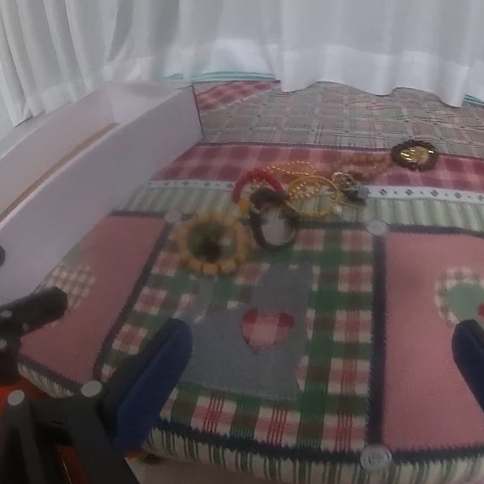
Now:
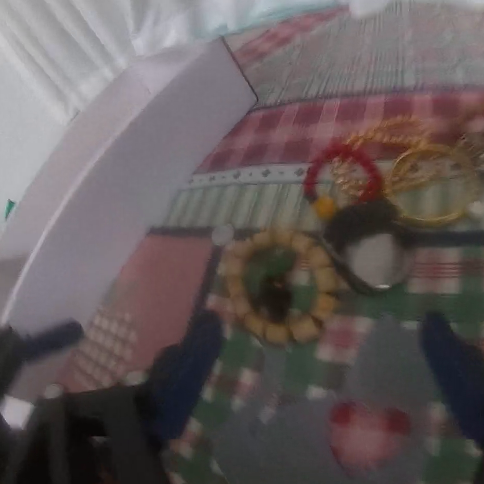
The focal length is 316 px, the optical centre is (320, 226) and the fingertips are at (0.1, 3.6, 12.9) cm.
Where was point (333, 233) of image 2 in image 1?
[249, 218]
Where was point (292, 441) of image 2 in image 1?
[216, 334]
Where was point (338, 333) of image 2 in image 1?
[248, 270]
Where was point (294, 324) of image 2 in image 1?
[222, 262]
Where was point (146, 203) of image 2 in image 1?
[111, 195]
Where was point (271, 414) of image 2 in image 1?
[201, 318]
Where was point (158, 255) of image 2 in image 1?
[119, 228]
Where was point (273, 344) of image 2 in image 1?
[206, 276]
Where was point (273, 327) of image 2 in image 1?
[208, 265]
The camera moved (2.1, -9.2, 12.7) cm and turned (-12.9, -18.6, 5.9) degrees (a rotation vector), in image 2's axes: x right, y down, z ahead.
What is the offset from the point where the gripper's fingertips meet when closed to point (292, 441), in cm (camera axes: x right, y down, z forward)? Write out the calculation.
Same point in image 1: (216, 334)
Lens distortion: too large to triangulate
Depth by eye ≈ 15.9 cm
Right of the camera ≈ -1.7 cm
Down from the camera ≈ 13.0 cm
From the fingertips = (right, down, depth) - fingertips = (-1.7, 13.0, 15.9) - (0.1, 3.6, 12.9) = (-1.8, 9.4, 3.0) cm
If I closed now, would that point be between the fingertips? no
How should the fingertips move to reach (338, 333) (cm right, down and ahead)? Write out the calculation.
Same point in image 1: (248, 270)
Lens distortion: small
With the camera's turn undone = (248, 270) rotated by (12.9, 18.6, -5.9) degrees = (353, 200)
Disparity in y = 200 - 333 = -133 px
Pixels from centre = 200 - 226 = -26 px
Depth = (focal length × move down - pixels from centre × move ahead) / disparity = (316 × (-9.2) - (-26) × 12.7) / (-133) = (-2907.2 - (-330.2)) / (-133) = -2577 / (-133) = 19.4 cm
Right of the camera ≈ 1.1 cm
Down from the camera ≈ 6.8 cm
From the fingertips = (right, down, depth) - fingertips = (1.1, 6.8, 19.4) - (0.1, 3.6, 12.9) = (1.0, 3.2, 6.5) cm
If I closed now, would that point be between the fingertips? no
